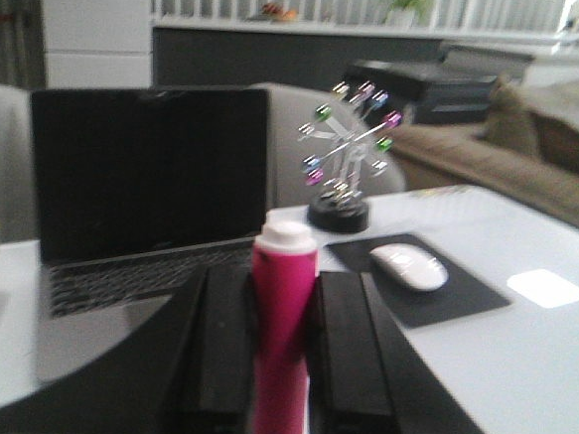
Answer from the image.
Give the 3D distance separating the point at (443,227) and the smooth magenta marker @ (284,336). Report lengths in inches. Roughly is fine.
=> about 30 inches
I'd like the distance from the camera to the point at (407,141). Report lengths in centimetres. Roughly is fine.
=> about 171 centimetres
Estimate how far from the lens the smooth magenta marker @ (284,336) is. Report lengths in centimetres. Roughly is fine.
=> about 11 centimetres
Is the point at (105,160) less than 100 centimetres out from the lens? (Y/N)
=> Y
